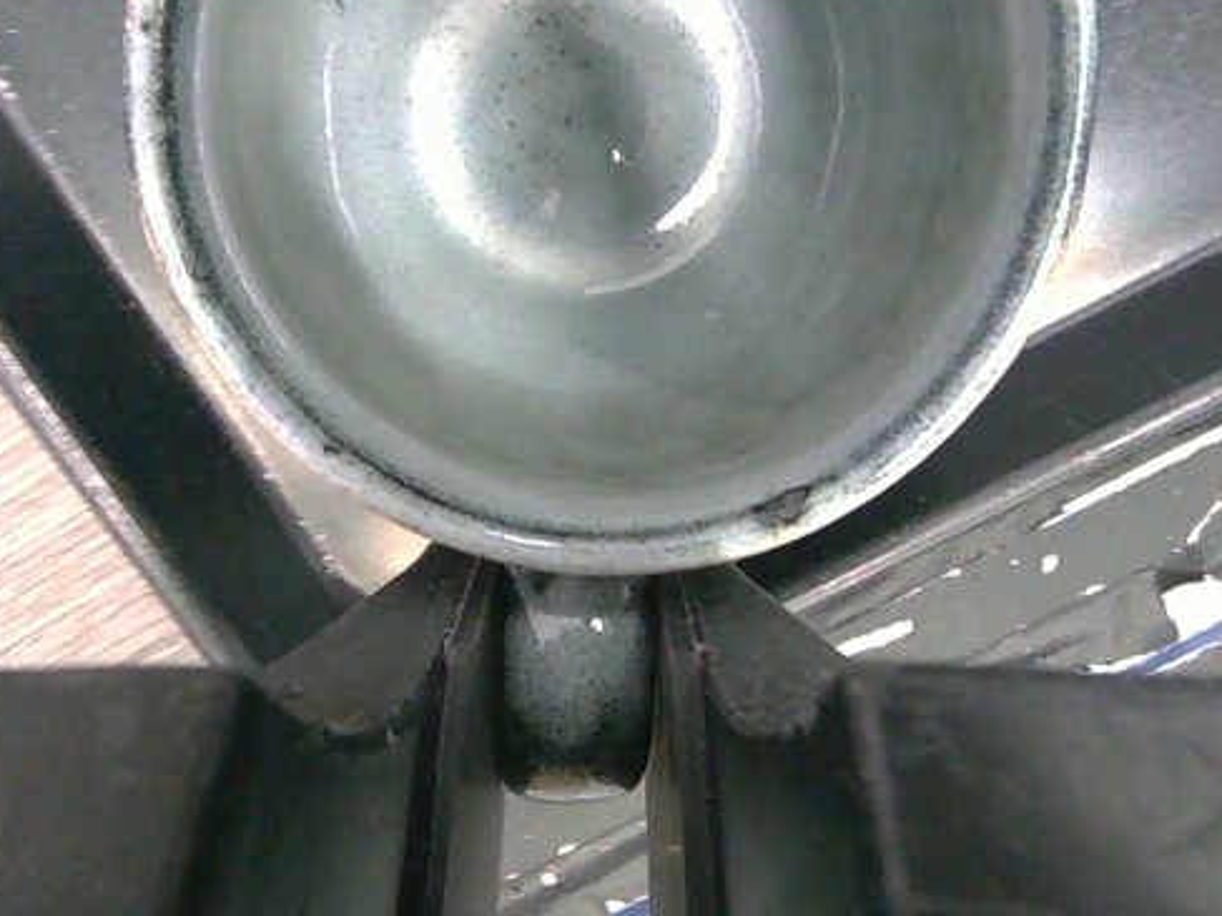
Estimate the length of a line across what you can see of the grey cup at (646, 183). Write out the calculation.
True size: about 8.5 cm
Edge pixels: (139, 183), (1077, 183)
Size in the image = 1077 - 139 = 938 px
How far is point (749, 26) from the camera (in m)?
0.129
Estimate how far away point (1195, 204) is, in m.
0.173
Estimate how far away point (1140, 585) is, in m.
0.198
